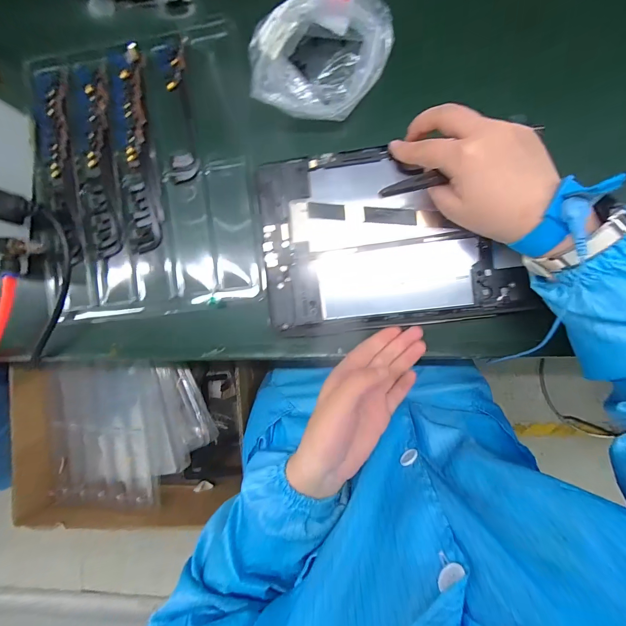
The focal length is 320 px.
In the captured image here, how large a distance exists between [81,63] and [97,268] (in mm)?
212

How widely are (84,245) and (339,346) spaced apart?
0.897 feet

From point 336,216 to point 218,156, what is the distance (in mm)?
136

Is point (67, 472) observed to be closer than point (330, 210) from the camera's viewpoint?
No

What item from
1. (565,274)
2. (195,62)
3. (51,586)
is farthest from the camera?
(51,586)

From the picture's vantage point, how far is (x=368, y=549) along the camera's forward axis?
23.6 cm

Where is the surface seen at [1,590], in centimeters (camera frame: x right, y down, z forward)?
(-82.9, 73.9, 84.1)

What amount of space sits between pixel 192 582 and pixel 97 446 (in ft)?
1.312

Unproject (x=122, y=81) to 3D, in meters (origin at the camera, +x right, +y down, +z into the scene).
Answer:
(-0.190, -0.230, 0.315)

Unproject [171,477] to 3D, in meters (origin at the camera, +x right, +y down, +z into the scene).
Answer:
(-0.256, 0.297, 0.569)

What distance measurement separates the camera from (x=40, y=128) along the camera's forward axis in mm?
319

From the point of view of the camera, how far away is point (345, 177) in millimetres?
280

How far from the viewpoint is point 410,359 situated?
0.283 m

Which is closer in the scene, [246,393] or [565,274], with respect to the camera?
[565,274]

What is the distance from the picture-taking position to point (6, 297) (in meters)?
0.305

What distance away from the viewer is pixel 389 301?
0.916ft

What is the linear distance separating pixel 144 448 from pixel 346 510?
1.407ft

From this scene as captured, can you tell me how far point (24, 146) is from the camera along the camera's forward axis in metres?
0.313

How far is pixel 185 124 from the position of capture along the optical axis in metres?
0.311

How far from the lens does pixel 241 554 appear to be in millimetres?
274

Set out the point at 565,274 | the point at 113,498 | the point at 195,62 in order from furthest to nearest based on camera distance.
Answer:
the point at 113,498
the point at 195,62
the point at 565,274

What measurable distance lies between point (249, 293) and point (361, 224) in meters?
0.124
